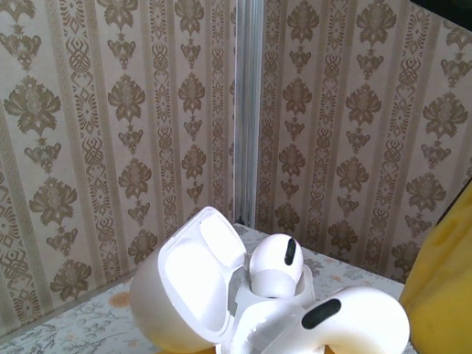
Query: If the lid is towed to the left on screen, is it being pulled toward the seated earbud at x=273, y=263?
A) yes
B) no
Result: B
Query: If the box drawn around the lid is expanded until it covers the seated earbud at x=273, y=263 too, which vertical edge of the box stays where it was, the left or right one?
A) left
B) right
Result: A
